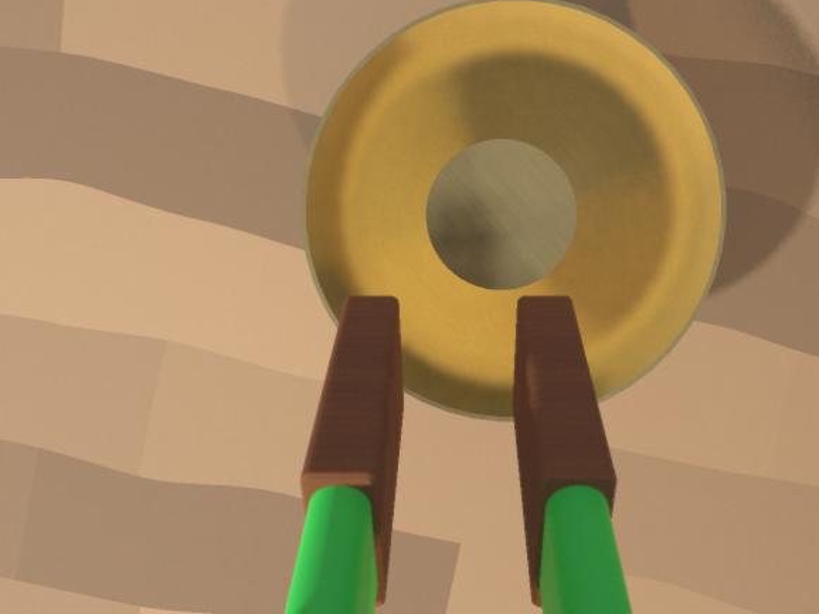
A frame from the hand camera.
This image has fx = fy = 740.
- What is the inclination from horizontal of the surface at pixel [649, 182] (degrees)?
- roughly 56°
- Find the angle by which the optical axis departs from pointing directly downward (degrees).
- roughly 8°
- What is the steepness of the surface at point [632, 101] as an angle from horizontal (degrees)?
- roughly 66°
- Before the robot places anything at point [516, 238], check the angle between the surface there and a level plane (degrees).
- roughly 0°
